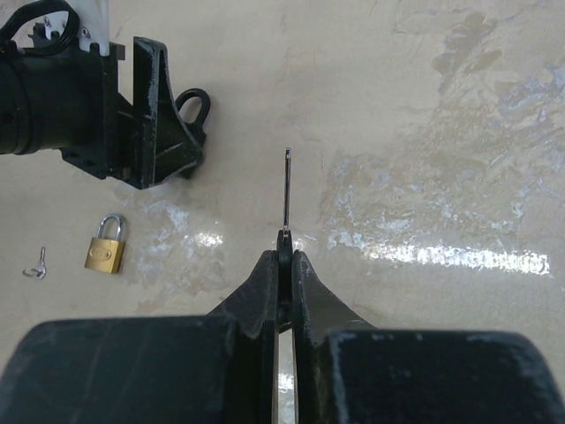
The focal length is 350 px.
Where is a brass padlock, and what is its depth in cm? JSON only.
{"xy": [104, 251], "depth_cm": 33.4}
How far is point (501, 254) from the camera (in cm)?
23.2
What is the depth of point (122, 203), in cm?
35.5
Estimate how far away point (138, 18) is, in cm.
41.5
